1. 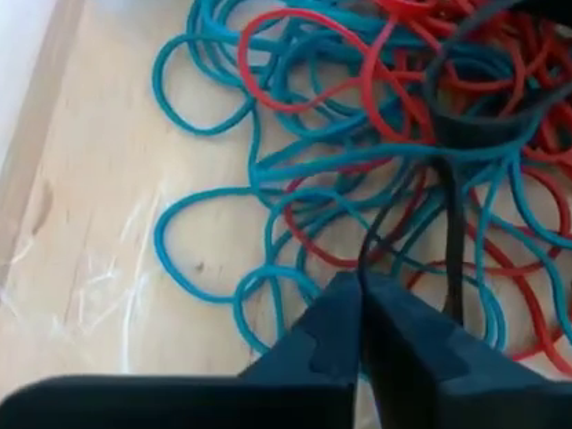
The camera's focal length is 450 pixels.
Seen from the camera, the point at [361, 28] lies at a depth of 122 millimeters.
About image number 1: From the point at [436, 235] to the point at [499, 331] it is 32 millimeters.
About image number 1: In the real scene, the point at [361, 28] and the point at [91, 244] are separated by 107 millimeters, point to point.
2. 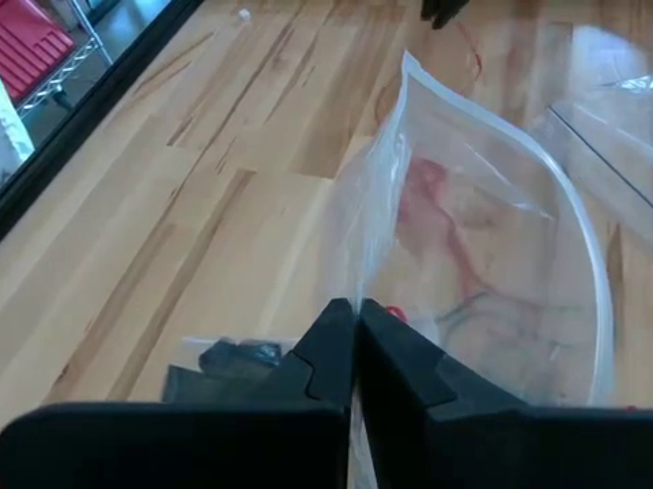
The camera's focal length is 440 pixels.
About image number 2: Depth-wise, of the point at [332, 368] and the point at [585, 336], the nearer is the point at [332, 368].
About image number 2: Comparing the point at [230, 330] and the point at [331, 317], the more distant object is the point at [230, 330].
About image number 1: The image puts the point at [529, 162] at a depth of 123 millimeters.
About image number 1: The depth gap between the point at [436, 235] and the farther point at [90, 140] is 26 millimeters.
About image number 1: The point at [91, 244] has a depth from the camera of 148 millimeters.
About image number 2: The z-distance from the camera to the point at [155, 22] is 516 millimeters.
